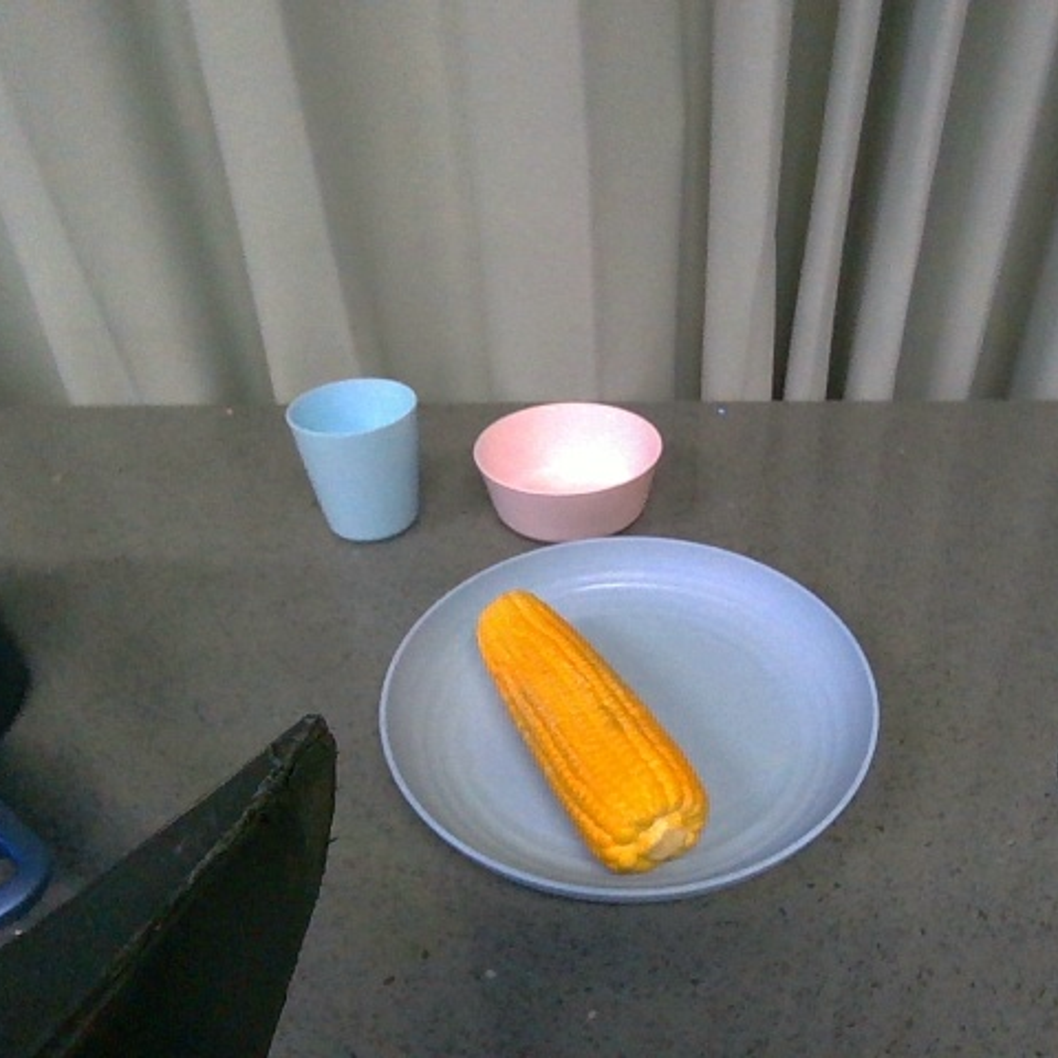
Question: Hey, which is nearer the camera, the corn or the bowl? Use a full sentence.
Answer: Between the corn and the bowl, the one more in the foreground is the corn.

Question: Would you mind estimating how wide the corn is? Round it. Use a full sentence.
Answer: The physical width of the corn comes out to 5 cm.

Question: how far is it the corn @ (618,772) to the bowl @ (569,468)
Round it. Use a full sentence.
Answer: The corn @ (618,772) and the bowl @ (569,468) are 31 cm apart.

